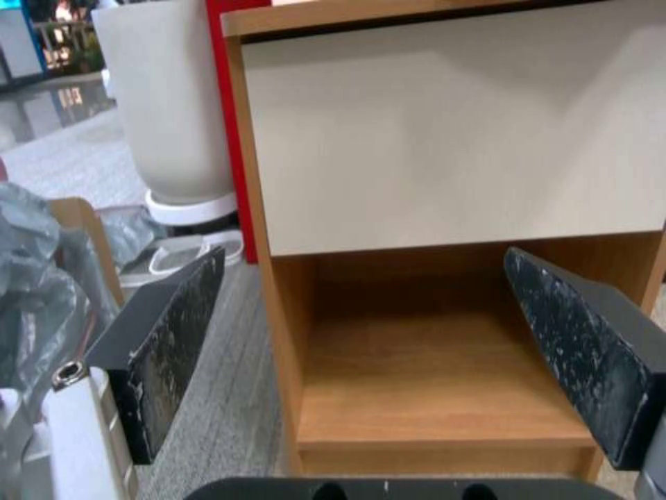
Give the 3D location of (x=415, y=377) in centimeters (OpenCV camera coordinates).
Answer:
(12.0, 13.9, 49.2)

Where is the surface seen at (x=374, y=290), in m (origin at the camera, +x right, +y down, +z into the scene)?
(0.078, 0.059, 0.647)

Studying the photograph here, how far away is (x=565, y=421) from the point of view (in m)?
0.421

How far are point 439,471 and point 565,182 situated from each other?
1.018 feet

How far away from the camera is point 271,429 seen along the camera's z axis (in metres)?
0.535

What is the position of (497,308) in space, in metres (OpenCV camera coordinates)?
(0.282, 0.076, 0.581)

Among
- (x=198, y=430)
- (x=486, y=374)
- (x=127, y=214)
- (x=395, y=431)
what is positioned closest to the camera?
(x=395, y=431)

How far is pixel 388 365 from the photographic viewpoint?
51.1cm

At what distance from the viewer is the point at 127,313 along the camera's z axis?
0.292 ft

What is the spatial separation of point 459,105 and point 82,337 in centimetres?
63.7

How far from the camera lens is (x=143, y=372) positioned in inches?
3.08

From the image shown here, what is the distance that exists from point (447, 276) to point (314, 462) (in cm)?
36.8

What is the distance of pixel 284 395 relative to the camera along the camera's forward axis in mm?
404

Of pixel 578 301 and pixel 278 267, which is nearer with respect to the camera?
pixel 578 301

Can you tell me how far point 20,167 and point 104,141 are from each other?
43.6 cm

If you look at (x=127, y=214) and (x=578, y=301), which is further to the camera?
(x=127, y=214)

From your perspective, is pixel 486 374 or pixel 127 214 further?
pixel 127 214

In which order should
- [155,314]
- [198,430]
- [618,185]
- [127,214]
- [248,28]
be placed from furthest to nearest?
[127,214] > [198,430] > [618,185] > [248,28] > [155,314]

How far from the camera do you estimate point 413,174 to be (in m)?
0.299

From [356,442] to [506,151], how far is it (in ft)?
1.004

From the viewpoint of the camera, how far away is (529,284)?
108mm

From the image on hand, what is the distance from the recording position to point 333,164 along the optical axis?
11.75 inches

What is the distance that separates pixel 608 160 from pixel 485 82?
0.118m
